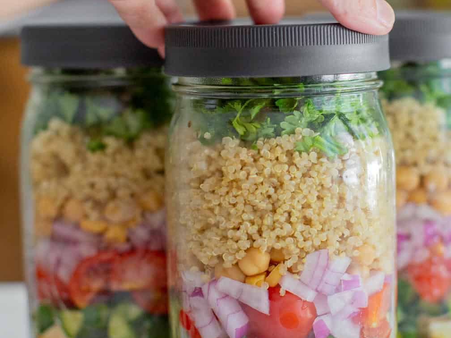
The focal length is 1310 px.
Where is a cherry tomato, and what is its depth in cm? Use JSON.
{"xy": [280, 325], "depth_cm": 52.9}
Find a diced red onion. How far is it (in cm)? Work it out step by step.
Pixel: (228, 312)
Edges: (209, 283), (243, 337)
Size in pixels = √((243 - 209)² + (337 - 283)²) = 64 px
Physical size ≈ 2.6 cm
Distance from the camera = focal length · physical size / size in pixels = 1310 · 2.6 / 64 = 53.2 cm
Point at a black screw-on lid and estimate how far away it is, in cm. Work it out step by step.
Pixel: (272, 51)
Edges: (166, 48), (387, 51)
Size in pixels = √((387 - 166)² + (51 - 48)²) = 221 px
Physical size ≈ 8.8 cm
Distance from the camera = focal length · physical size / size in pixels = 1310 · 8.8 / 221 = 52.2 cm
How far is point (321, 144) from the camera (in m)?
0.528
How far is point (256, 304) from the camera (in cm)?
52.8
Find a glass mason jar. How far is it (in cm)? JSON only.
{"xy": [280, 239], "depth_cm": 52.3}
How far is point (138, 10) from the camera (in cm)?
57.6
